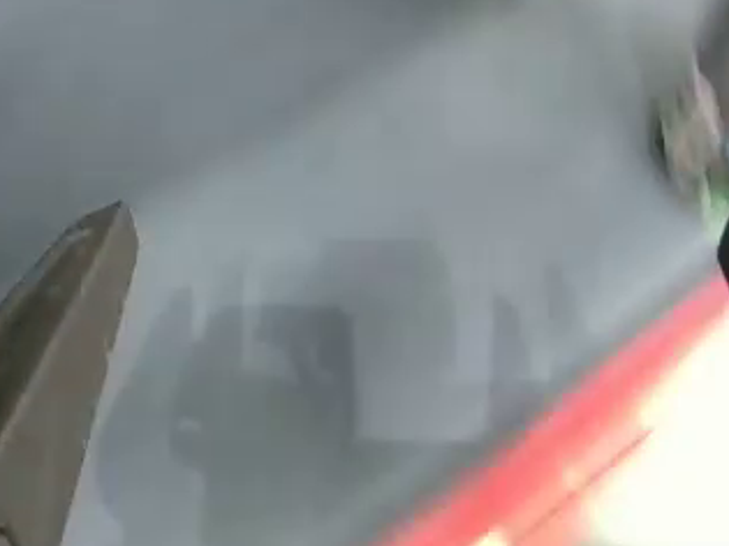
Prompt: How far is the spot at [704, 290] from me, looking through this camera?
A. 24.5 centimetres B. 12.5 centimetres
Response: A. 24.5 centimetres

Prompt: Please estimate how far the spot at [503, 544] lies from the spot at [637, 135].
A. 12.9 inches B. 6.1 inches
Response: B. 6.1 inches

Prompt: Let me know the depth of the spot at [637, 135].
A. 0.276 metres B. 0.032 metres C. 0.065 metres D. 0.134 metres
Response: A. 0.276 metres

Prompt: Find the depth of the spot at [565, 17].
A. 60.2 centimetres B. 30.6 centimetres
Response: B. 30.6 centimetres

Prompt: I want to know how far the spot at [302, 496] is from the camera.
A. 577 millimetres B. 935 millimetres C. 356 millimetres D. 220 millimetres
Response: D. 220 millimetres

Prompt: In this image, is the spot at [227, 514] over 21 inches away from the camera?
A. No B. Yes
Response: A. No

